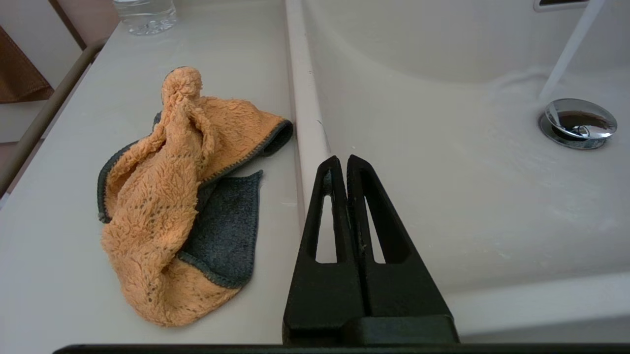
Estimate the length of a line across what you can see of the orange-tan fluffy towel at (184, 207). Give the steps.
Real span ≈ 15.0 cm
Endpoints: (130, 304), (244, 100)
Span in pixels = √((244 − 130)² + (304 − 100)²) = 234 px
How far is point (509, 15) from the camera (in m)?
0.345
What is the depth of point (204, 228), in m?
0.212
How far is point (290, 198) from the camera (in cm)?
23.1
